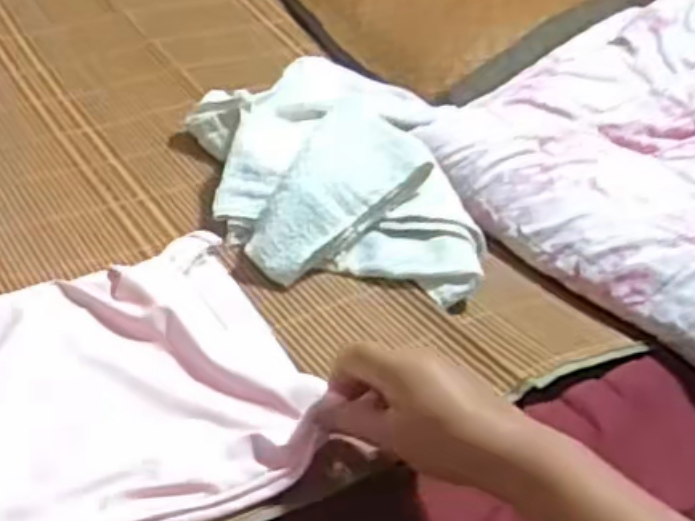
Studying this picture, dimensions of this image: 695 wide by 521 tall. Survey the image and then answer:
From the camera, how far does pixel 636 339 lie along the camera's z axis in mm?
791

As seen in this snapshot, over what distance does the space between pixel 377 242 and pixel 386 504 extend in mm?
251

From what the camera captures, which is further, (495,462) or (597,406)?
(597,406)

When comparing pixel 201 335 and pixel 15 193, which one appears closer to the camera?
pixel 201 335

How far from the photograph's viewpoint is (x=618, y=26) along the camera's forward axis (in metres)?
1.037

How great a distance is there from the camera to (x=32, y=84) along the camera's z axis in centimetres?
97.6

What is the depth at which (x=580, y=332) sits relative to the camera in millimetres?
782

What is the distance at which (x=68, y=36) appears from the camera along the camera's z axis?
106.7 cm

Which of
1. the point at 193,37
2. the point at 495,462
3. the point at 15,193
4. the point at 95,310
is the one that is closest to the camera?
the point at 495,462

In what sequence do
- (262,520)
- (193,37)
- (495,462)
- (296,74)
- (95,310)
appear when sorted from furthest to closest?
1. (193,37)
2. (296,74)
3. (95,310)
4. (262,520)
5. (495,462)

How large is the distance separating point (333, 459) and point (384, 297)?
0.625ft

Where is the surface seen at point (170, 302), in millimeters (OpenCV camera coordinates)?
(-136, 32, 691)

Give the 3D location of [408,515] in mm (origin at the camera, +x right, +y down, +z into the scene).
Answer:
(38, 172, 628)

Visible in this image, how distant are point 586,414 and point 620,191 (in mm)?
223

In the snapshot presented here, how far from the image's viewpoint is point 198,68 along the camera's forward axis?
1066 millimetres

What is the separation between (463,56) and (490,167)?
0.219 metres

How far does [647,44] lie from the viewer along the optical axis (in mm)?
994

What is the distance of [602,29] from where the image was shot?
3.432 feet

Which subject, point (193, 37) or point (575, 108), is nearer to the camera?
point (575, 108)

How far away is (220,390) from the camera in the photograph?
2.106ft

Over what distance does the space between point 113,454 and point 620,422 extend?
370 mm

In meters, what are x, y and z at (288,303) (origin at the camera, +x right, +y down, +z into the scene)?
(-0.051, 0.036, 0.765)

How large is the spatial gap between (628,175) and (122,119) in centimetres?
48.8
